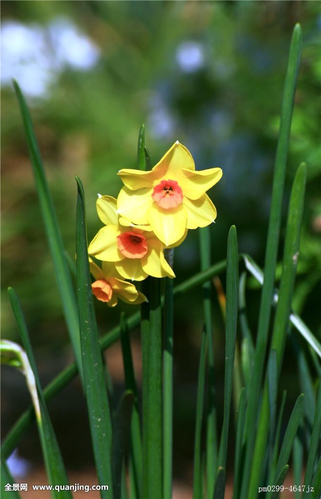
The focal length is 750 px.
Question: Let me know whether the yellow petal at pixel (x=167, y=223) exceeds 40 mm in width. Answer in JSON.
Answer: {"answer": false}

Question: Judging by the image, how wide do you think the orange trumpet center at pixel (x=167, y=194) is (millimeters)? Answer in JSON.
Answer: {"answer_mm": 13}

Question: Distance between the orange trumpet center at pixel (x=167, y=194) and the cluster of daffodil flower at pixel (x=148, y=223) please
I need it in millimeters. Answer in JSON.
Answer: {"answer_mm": 15}

